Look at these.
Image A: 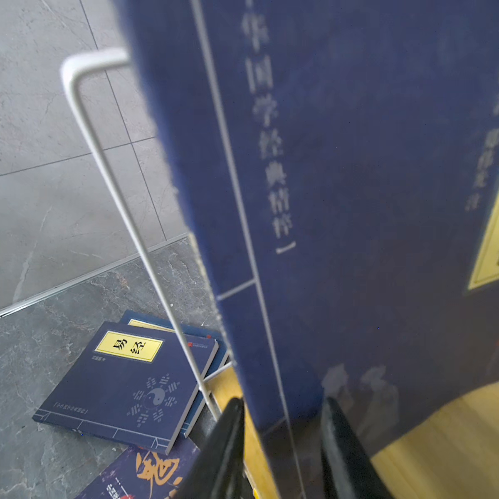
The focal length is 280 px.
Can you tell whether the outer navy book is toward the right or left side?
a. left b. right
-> b
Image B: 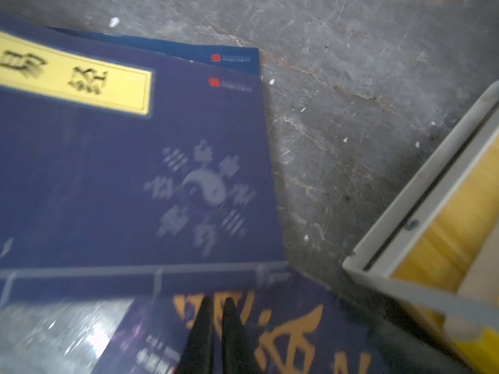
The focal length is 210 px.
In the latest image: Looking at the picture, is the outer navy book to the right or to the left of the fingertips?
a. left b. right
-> a
